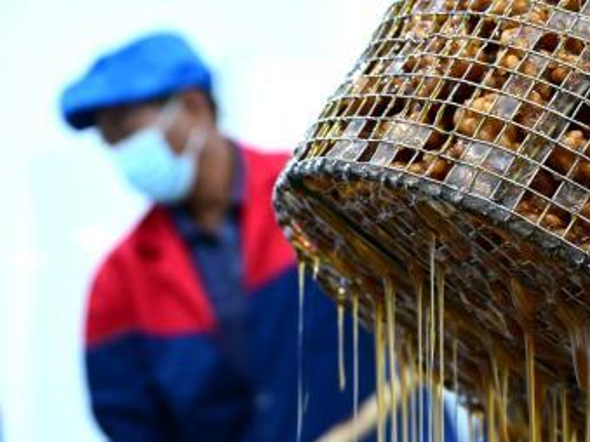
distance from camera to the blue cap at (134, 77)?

4.53 metres

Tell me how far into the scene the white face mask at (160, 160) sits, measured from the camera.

4.48 metres

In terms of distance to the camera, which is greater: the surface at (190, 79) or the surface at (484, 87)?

the surface at (190, 79)

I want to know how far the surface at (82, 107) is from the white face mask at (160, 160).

0.20 metres

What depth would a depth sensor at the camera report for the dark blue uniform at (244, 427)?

4.28 metres

